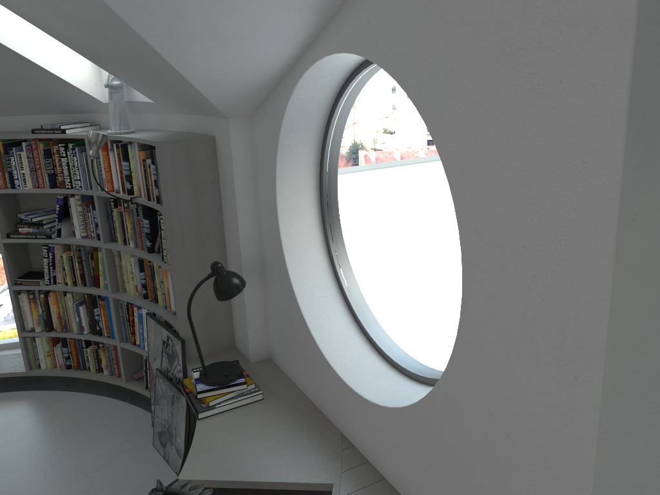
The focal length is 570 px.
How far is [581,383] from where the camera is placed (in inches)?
56.8

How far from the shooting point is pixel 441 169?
68.8 ft

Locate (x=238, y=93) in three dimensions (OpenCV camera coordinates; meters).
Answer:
(-0.44, -0.66, 2.76)

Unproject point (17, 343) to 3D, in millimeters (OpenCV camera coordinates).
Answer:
(-2743, 995, 5009)

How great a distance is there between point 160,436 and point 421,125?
2726cm

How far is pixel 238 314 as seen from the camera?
11.7ft

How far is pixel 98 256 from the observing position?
13.8 ft

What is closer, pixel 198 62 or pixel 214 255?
pixel 198 62

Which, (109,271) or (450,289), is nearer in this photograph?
(109,271)

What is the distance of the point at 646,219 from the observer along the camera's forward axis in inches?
52.4

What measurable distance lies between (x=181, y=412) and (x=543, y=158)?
282 cm

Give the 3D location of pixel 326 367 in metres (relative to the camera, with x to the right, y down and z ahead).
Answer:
(-0.02, 0.68, 2.82)

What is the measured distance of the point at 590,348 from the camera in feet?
4.60

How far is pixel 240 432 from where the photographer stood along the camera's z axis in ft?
9.28

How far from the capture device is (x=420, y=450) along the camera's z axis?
217 cm

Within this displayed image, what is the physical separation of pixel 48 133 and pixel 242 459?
2.74 meters

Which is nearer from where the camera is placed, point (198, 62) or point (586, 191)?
point (586, 191)

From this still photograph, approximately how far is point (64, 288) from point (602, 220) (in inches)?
159

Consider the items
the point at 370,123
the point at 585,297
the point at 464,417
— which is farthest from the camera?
the point at 370,123

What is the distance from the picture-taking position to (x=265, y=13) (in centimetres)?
206

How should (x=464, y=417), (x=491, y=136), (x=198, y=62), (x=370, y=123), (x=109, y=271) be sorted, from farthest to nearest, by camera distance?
(x=370, y=123)
(x=109, y=271)
(x=198, y=62)
(x=464, y=417)
(x=491, y=136)

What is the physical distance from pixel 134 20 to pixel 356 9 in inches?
30.3

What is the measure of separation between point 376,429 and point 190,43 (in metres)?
1.75
